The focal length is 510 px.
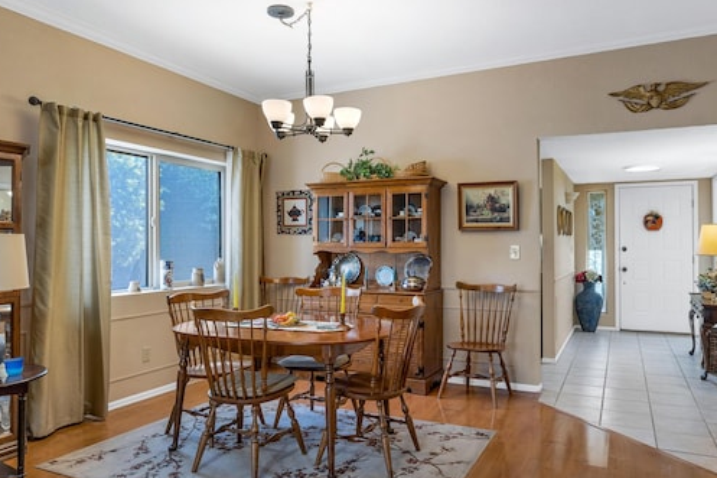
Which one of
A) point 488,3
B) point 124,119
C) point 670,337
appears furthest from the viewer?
point 670,337

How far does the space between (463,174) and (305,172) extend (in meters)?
1.76

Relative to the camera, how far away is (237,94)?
5.46 m

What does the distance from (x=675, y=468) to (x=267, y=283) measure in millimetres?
4022

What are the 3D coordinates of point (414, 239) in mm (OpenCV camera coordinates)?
(513, 1, 4573)

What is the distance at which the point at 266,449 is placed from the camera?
10.7ft

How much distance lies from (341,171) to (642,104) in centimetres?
269

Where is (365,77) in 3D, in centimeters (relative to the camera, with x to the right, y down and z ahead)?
(8, -157, 500)

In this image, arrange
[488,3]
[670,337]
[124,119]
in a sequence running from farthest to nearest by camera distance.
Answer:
[670,337]
[124,119]
[488,3]

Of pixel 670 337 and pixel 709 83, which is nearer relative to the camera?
pixel 709 83

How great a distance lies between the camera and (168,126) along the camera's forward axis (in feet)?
15.3

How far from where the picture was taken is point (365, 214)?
478 cm

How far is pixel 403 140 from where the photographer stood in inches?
196

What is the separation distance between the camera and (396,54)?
14.5 feet

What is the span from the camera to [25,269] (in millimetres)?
2726

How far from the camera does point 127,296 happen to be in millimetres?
4342

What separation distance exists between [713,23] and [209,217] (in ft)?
15.4

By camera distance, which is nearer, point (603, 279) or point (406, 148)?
point (406, 148)

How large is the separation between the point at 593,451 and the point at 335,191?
304 centimetres

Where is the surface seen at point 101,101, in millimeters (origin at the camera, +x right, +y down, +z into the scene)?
(-1975, -1059, 4123)

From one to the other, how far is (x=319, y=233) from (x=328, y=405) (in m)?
2.39

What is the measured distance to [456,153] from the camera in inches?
186

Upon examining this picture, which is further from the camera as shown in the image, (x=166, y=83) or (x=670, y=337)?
(x=670, y=337)
